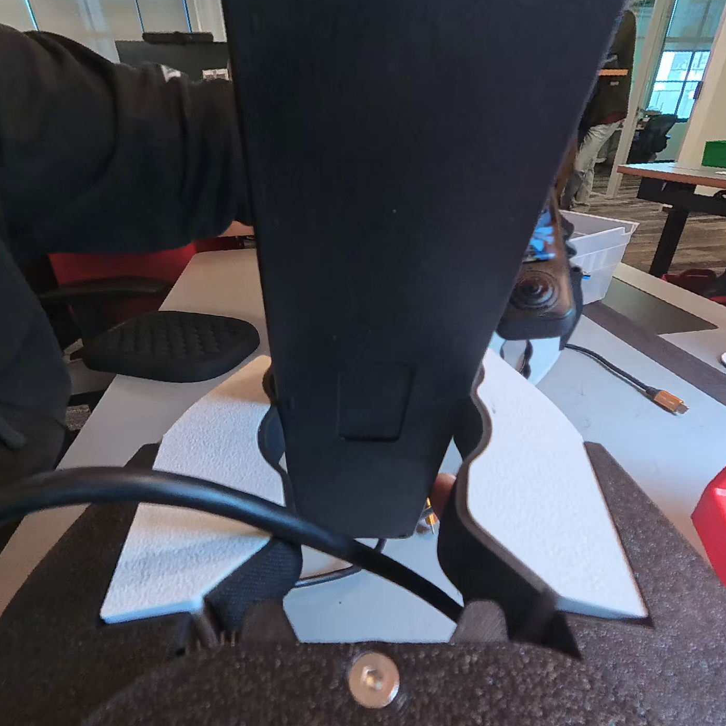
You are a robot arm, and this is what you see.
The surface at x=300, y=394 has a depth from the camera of 4.0 in.
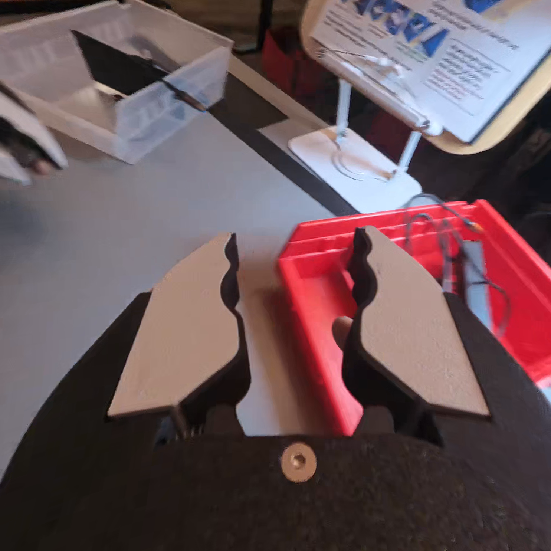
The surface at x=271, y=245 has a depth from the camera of 16.3 in.
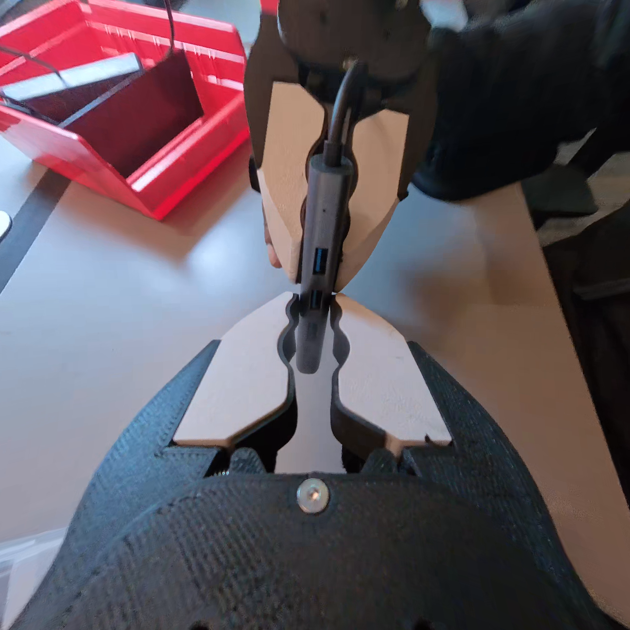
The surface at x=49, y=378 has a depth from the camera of 9.4 in.
